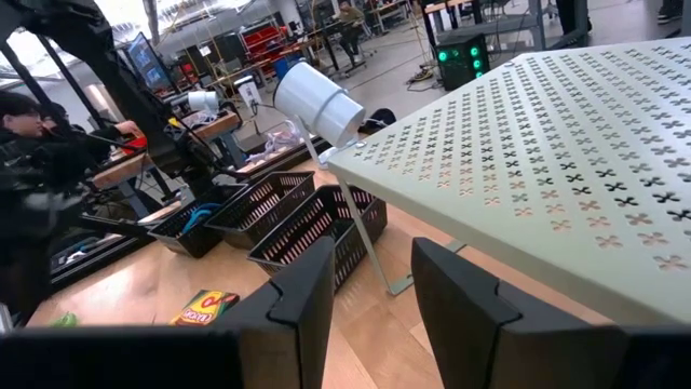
- approach-axis distance from the gripper tips to the black slotted basket seen at (x=320, y=219): 0.341 m
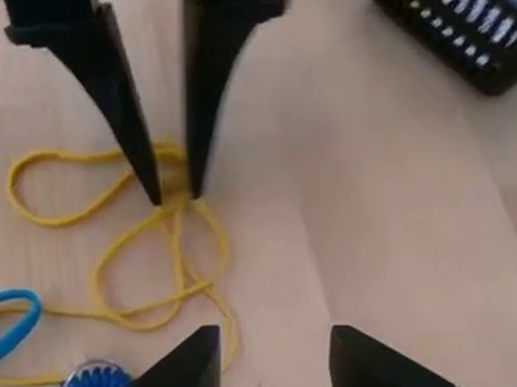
- approach-axis distance from the gripper tips to the small black basket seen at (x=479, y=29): 0.144 m
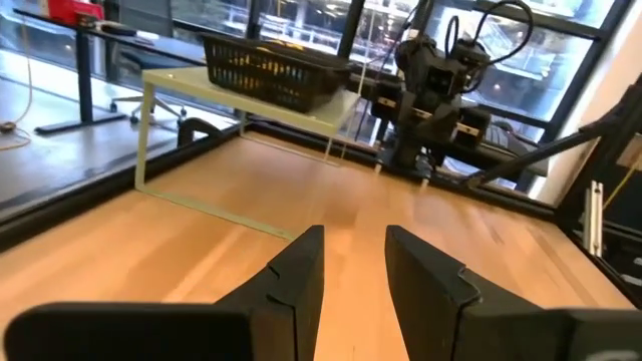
- approach-axis distance from the gripper tips to the black basket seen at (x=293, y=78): 0.269 m
